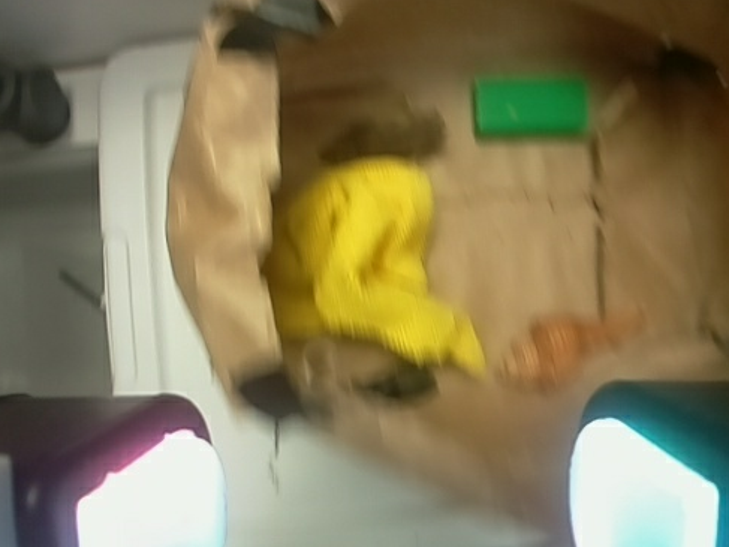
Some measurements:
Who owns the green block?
Can't tell from the photo.

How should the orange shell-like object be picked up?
Gently, without squeezing hard.

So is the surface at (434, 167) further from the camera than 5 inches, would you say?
Yep.

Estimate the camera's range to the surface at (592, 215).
Around 10.6 inches.

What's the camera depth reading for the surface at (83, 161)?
Around 11.4 inches.

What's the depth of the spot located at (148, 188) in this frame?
Around 10.6 inches.

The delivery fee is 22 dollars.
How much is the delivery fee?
The delivery fee is 22 dollars.

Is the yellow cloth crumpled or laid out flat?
The yellow cloth is crumpled.

